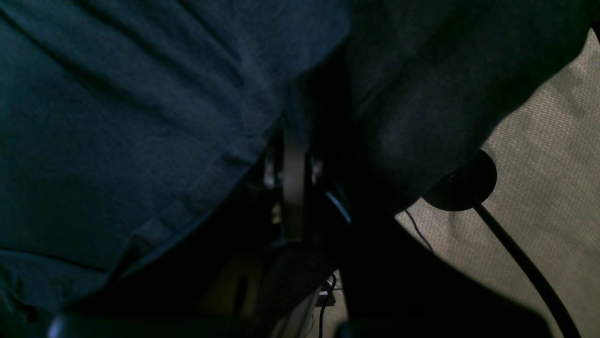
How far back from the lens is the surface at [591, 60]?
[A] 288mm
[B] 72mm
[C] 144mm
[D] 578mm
[D]
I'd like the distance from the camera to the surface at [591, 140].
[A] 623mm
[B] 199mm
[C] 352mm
[A]
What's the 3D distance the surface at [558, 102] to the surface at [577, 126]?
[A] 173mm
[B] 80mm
[B]
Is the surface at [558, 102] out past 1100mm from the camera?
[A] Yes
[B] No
[B]
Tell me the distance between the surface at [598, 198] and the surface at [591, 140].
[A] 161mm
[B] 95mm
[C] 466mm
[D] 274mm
[A]
